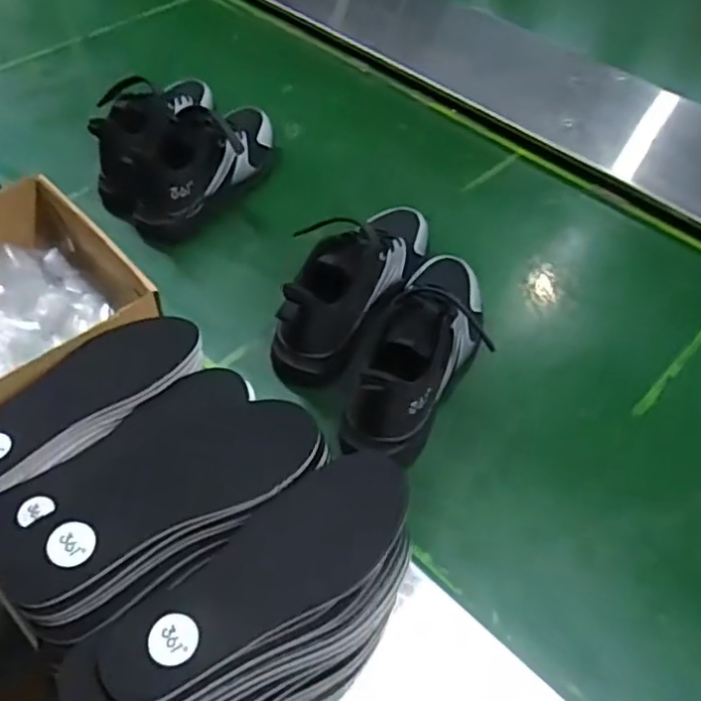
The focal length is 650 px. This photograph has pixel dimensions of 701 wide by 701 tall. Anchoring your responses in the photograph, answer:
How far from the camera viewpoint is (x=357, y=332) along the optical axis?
2.123 ft

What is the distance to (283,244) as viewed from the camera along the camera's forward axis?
0.775 metres

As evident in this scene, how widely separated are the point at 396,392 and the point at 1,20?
1.054 meters

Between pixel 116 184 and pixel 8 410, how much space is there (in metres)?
0.373

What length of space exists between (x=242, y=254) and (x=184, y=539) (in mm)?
425

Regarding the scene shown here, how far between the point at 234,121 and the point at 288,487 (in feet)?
1.719

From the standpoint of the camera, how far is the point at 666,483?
585 mm

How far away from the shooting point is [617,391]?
63.9 cm

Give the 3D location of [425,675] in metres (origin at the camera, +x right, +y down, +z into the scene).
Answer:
(0.123, 0.536, 1.076)

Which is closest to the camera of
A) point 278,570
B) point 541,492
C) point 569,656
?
point 278,570

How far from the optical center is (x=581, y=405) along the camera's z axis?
628mm

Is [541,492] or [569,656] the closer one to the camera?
[569,656]

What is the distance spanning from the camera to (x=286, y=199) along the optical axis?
81.8cm

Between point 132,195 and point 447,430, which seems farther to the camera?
point 132,195

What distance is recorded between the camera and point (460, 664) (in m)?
1.058

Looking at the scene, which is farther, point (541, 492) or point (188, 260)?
point (188, 260)

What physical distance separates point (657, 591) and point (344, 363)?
1.102 feet

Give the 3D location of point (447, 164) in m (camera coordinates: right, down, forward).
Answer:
(0.128, -0.246, 0.863)

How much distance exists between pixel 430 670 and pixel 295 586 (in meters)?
0.769

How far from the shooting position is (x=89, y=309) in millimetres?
617

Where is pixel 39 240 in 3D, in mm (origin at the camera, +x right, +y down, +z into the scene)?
(-323, -114, 679)

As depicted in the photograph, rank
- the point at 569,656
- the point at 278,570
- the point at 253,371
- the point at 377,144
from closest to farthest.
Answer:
the point at 278,570 < the point at 569,656 < the point at 253,371 < the point at 377,144

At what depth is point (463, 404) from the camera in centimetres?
63.3
